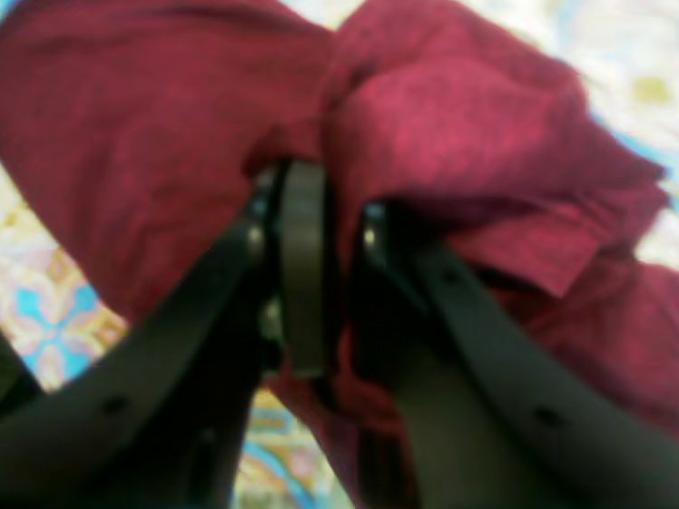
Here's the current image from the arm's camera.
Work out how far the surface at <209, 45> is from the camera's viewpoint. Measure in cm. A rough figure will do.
20 cm
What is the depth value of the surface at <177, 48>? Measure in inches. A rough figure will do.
8 in
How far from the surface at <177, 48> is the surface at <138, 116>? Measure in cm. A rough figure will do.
3 cm
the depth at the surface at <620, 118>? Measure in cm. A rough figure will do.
18 cm
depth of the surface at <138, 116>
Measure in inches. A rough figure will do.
8 in
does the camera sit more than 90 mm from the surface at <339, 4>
Yes
